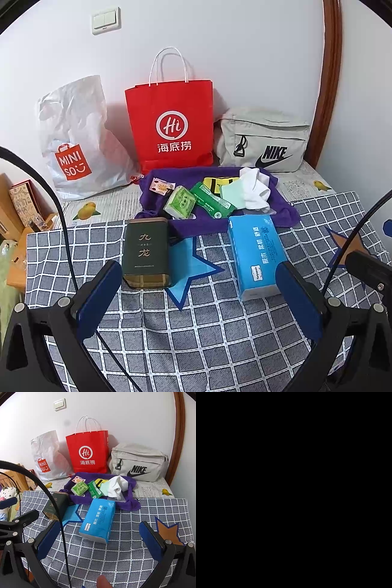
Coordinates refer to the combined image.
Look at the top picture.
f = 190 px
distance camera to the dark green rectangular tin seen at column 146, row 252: 289 millimetres.
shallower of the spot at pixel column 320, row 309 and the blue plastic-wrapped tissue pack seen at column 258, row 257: The spot at pixel column 320, row 309.
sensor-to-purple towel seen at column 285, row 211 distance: 397 millimetres.
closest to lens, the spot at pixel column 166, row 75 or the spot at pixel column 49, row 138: The spot at pixel column 49, row 138.
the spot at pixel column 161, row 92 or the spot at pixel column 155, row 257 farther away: The spot at pixel column 161, row 92.
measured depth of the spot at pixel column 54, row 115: 305 millimetres.
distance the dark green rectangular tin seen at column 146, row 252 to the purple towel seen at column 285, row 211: 317 millimetres.
